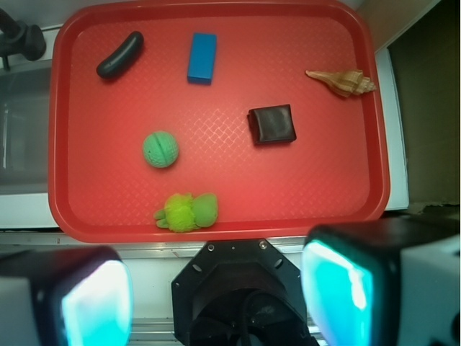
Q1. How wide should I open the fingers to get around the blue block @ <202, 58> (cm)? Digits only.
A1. 2.9

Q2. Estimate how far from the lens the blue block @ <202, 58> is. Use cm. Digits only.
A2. 28.1

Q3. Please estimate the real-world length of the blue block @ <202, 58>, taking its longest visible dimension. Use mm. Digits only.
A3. 63

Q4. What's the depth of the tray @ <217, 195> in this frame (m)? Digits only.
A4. 0.286

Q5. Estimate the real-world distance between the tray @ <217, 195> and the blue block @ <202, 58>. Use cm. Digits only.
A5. 16.5

